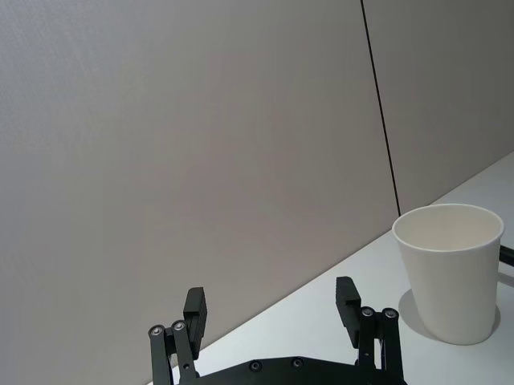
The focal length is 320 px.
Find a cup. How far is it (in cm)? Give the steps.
Position in the image: (448, 242)
Edges: (436, 336), (450, 204)
Span in pixels = √((450 − 436)² + (336 − 204)²) = 133 px
Actual span ≈ 13.0 cm
Depth = focal length × actual span / span in pixels = 320 × 13.0 / 133 = 31.3 cm
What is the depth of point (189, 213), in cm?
35.9
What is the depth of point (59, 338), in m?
0.313
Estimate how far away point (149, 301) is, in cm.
35.1
